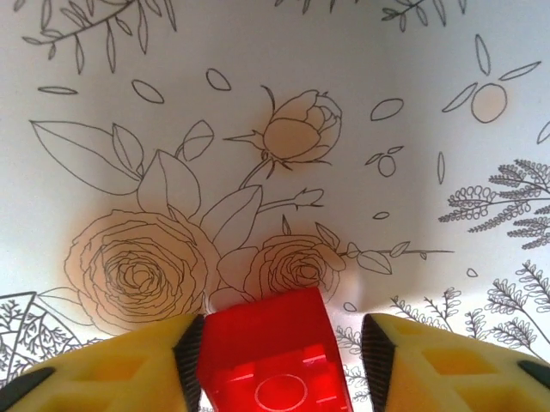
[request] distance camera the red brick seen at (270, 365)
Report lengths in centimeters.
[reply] 7 cm
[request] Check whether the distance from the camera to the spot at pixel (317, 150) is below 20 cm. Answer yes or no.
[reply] yes
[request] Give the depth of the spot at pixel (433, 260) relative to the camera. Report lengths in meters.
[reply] 0.10 m
